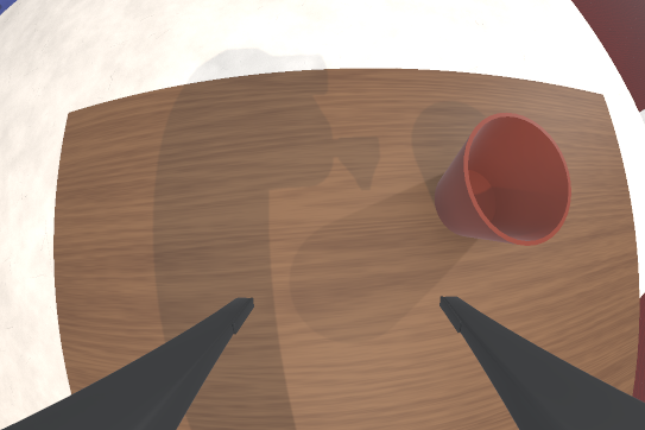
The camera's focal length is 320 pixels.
What is the projected distance from the fingertips to the cup @ <506, 183> along the approach direction? Measure in inches. 5.5 inches from the fingertips.
What is the projected distance from the fingertips to the point at <93, 163> along the approach direction? Measure in inches. 5.4 inches from the fingertips.
What is the projected distance from the fingertips to the point at <189, 311> along the approach direction? Measure in inches. 4.4 inches from the fingertips.
